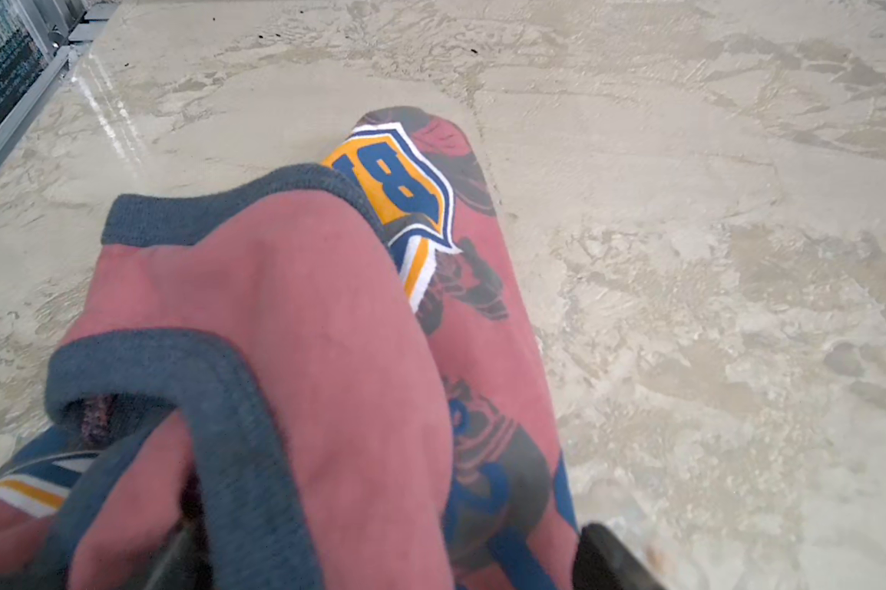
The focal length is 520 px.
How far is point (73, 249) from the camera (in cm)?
24.1
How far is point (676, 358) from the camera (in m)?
0.191
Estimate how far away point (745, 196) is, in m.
0.237
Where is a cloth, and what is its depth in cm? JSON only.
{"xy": [249, 364], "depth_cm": 10.2}
